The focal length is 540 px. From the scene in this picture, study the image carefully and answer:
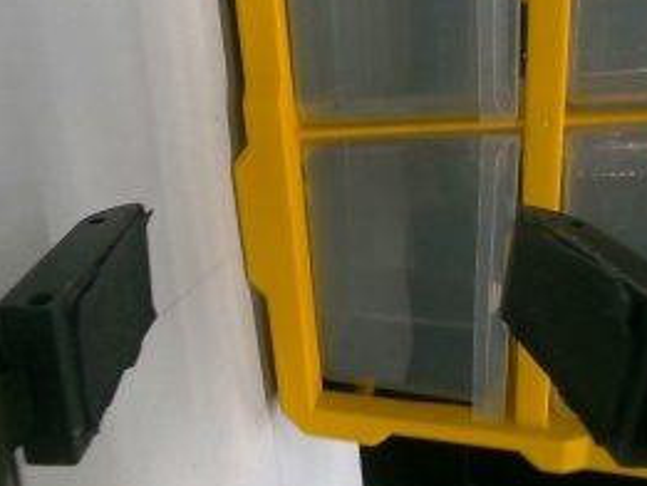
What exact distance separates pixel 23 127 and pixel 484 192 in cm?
14.6

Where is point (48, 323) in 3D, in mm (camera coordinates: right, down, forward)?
(-33, 10, 62)

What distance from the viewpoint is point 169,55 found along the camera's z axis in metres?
0.170

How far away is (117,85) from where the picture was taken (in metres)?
0.146

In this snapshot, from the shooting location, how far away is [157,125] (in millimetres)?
164

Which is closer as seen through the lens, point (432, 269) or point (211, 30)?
point (211, 30)

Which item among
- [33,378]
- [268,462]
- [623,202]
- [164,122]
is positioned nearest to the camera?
[33,378]

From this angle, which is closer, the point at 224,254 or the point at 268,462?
the point at 224,254

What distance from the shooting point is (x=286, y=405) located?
0.245 m

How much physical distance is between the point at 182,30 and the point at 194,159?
0.142 ft

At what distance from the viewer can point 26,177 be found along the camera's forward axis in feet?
0.384

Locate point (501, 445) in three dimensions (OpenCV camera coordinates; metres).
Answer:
(0.070, 0.080, 0.222)

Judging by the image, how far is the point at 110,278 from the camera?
76 mm

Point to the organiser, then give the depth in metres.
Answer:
[268,177], 0.208 metres

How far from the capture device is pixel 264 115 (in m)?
0.201

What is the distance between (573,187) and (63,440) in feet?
0.588

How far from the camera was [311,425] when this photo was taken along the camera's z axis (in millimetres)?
244

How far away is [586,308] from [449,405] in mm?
163
